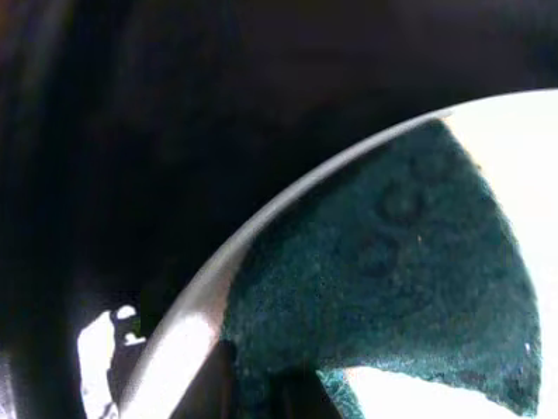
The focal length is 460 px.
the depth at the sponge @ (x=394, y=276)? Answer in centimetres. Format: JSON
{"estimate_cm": 11.4}
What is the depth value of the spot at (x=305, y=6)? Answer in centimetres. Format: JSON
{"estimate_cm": 9.6}
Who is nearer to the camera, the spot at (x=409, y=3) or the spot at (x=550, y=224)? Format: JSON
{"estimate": "spot at (x=409, y=3)"}
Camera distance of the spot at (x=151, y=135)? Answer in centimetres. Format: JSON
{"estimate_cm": 9.8}
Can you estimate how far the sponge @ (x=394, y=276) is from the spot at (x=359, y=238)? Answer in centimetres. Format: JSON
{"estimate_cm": 1.3}
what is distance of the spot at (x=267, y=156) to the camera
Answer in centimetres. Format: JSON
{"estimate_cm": 10.6}
